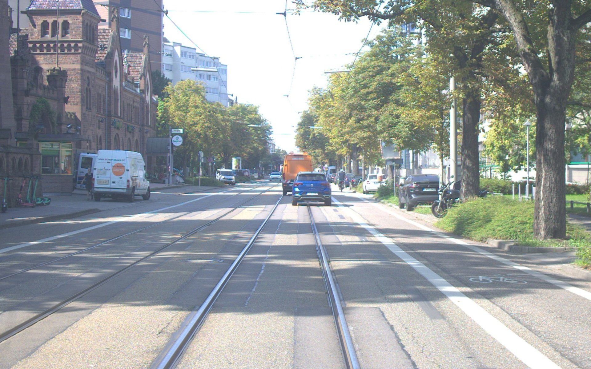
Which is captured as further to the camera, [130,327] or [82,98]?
[82,98]

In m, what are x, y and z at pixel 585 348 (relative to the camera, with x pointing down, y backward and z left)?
(1.48, -9.35, -2.59)

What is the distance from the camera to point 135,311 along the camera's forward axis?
11.2 meters

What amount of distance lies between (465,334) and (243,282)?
4.95 metres

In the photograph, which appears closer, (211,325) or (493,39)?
(211,325)

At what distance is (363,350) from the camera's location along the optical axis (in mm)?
8936

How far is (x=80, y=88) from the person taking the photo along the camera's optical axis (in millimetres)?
70896

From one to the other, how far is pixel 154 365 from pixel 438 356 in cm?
226

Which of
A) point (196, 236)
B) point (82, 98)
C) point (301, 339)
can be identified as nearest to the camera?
point (301, 339)

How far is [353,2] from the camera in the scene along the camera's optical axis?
1203 inches

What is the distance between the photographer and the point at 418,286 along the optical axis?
13.9 meters

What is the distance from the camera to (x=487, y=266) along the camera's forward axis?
17092 mm

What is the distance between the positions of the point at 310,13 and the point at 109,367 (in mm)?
24314

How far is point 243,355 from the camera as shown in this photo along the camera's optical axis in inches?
336

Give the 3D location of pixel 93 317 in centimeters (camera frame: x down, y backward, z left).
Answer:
(137, -1067, 203)

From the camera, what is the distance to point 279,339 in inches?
369

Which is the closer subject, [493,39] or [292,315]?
[292,315]

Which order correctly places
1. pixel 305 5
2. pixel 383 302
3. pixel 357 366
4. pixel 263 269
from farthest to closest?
pixel 305 5
pixel 263 269
pixel 383 302
pixel 357 366

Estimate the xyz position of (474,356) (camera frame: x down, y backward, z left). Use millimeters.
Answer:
(1454, -8790, -1508)

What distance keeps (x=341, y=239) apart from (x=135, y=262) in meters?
7.33

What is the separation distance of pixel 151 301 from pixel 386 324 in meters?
3.00

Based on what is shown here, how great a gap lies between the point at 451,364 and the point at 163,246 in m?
13.1

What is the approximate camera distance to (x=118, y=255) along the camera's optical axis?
1830 cm
